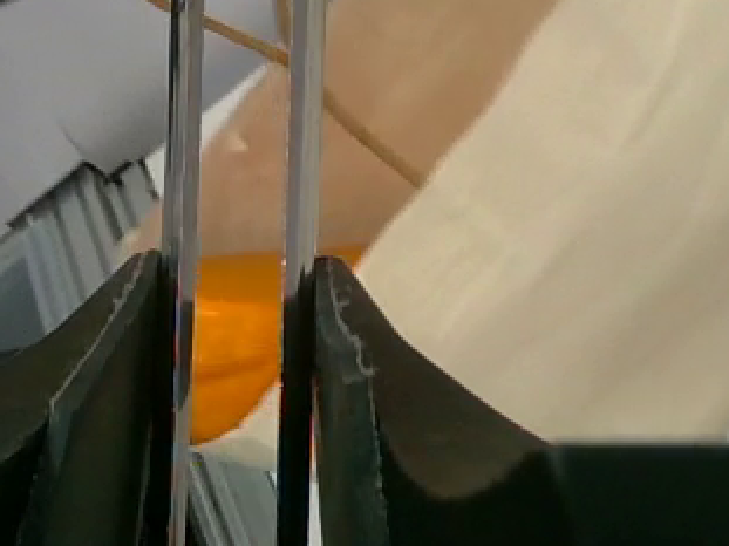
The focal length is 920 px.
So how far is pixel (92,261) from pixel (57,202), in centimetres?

Approx. 9.1 centimetres

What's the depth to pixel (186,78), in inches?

Approx. 5.5 inches

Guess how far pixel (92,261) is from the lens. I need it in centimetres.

Approx. 79.2 centimetres

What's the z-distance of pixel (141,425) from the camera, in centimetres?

Approx. 11.6 centimetres

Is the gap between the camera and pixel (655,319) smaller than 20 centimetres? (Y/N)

N

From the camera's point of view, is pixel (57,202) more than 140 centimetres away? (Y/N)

N

